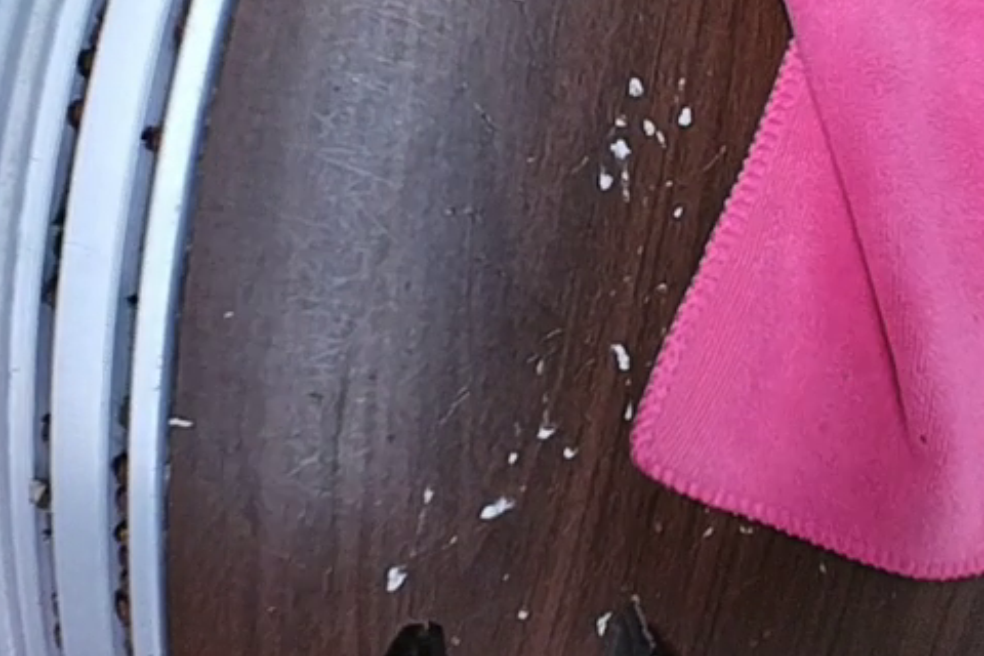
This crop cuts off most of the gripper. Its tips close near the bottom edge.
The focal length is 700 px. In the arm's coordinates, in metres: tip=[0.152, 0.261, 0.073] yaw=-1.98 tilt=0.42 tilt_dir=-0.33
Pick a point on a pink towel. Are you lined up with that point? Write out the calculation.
Pink towel: pixel (913, 363)
Going straight down, the gripper lands at: (541, 513)
Error right in the image ≈ 0.091 m
Error up in the image ≈ 0.033 m
Image right, in the arm's axes = (cos(yaw), sin(yaw)) = (cos(-1.98), sin(-1.98)) = (-0.398, -0.917)
Image up, in the arm's axes = (-sin(yaw), cos(yaw)) = (0.917, -0.398)
Move = error right · image right + error up · image up = 0.091 · (-0.398, -0.917) + 0.033 · (0.917, -0.398) = (-0.006, -0.097) m
Goal = tip + move = (0.152, 0.261) + (-0.006, -0.097) = (0.146, 0.164) m
Distance to move = √((-0.006)² + (-0.097)²) = 0.097 m
Lined up (within 0.02 m)? 0.097 ≥ 0.02, so no
